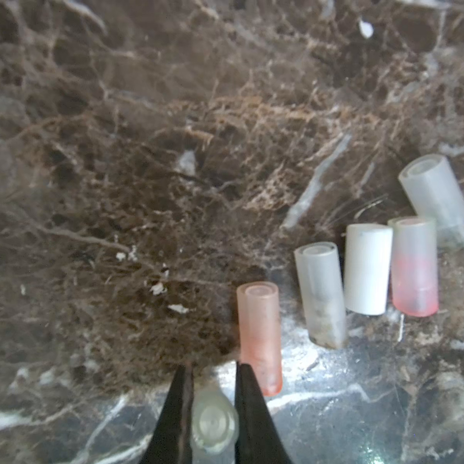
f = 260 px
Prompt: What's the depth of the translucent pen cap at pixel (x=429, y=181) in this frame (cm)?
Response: Around 9.8 cm

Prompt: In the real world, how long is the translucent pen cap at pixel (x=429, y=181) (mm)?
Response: Around 38 mm

